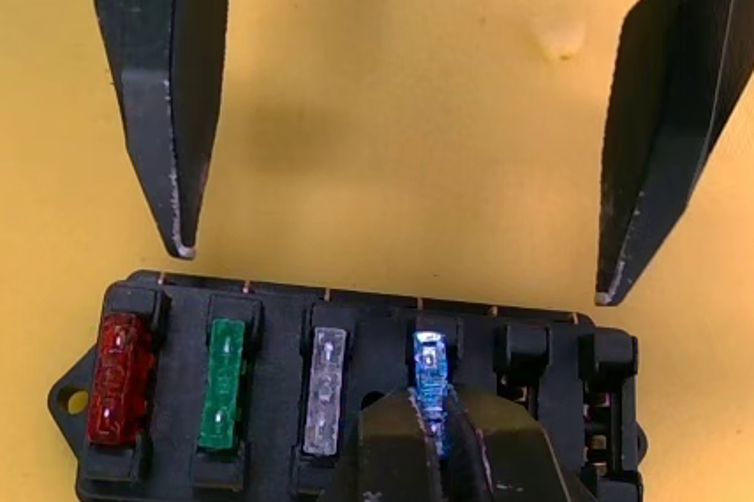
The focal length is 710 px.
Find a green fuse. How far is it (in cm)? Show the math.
Position in the image: (226, 386)
Endpoints: (217, 452), (231, 319)
Apparent span = √((231 − 217)² + (452 − 319)²) = 134 px
True span ≈ 2.2 cm
Depth = focal length × true span / apparent span = 710 × 2.2 / 134 = 11.7 cm
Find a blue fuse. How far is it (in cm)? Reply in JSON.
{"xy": [427, 361], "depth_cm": 11.3}
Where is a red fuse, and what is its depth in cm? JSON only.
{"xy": [120, 383], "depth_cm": 11.1}
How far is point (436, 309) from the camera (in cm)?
12.8
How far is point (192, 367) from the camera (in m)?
0.12
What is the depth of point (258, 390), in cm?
11.9
